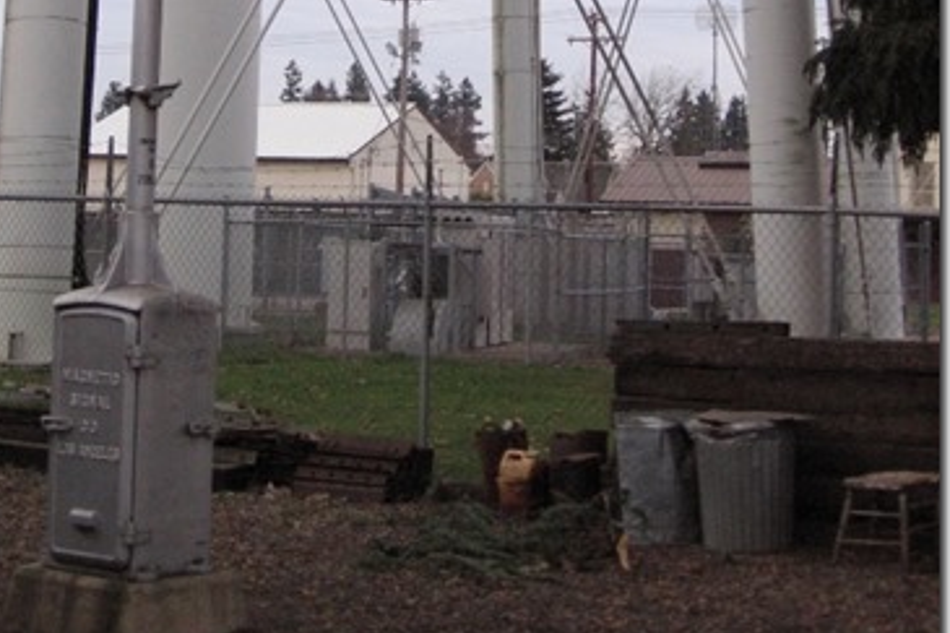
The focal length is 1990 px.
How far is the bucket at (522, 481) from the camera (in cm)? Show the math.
Edges: (518, 449), (518, 513)
Physical size ≈ 37.2 cm
Size in the image = 513 - 449 = 64 px
Depth = focal length * physical size / size in the image = 1990 * 37.2 / 64 = 1156.7 cm
